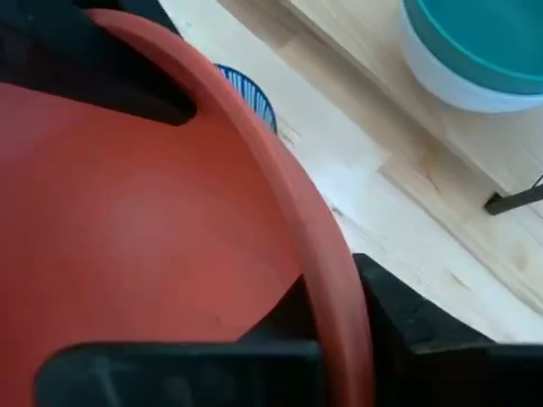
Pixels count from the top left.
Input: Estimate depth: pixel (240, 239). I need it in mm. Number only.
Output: 124
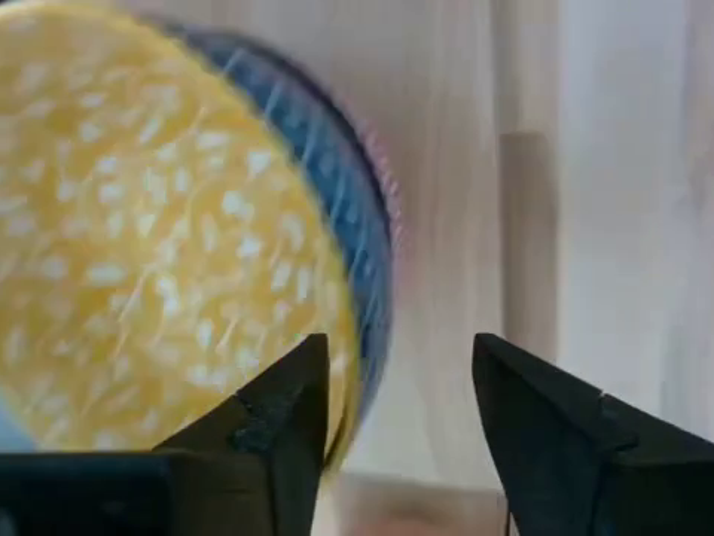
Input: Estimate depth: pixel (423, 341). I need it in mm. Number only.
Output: 205
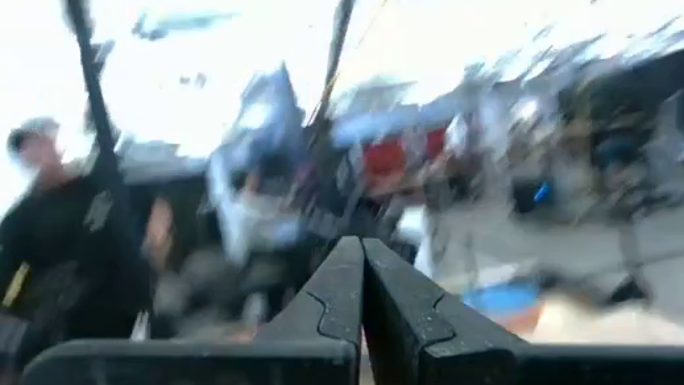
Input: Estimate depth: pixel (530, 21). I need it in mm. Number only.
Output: 3685
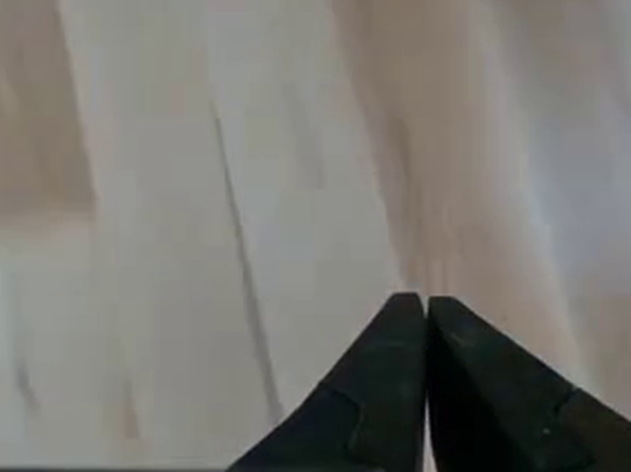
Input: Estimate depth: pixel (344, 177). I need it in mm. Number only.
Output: 214
